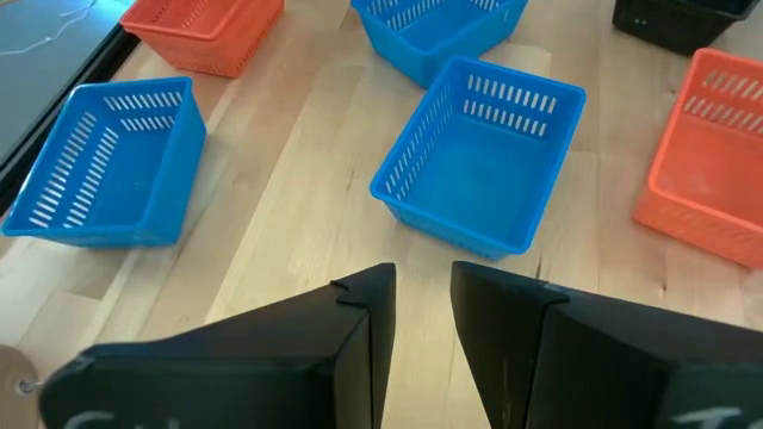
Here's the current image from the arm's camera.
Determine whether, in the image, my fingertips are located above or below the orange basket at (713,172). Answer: In the image, the fingertips are below the orange basket at (713,172).
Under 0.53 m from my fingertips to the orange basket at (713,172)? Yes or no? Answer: Yes.
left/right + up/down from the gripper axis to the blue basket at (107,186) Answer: To center the blue basket at (107,186) on the tool axis, the gripper moves 0.277 m left and 0.042 m down.
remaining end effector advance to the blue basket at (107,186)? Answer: The fingertips would draw level with the blue basket at (107,186) after a forward move of 0.258 m.
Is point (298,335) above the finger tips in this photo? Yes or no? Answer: No.
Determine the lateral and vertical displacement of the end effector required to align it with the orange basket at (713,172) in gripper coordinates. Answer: The sideways and vertical offset from the gripper's axis to the orange basket at (713,172) is 0.272 m right and 0.021 m down.
